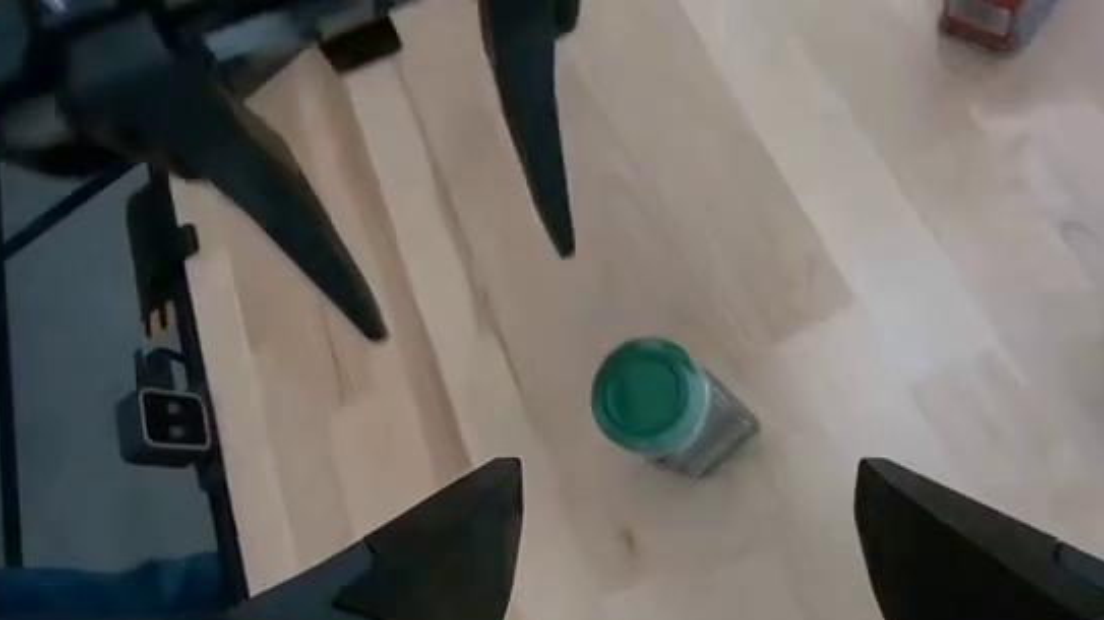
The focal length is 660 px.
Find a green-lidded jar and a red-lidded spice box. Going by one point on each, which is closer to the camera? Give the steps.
Green-lidded jar: pixel (667, 413), depth ≈ 24.1 cm
Red-lidded spice box: pixel (1011, 29), depth ≈ 31.1 cm
Compare the depths: 24.1 < 31.1
Closer: green-lidded jar
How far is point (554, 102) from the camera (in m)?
0.17
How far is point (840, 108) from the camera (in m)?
0.36
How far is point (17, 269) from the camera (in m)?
2.05
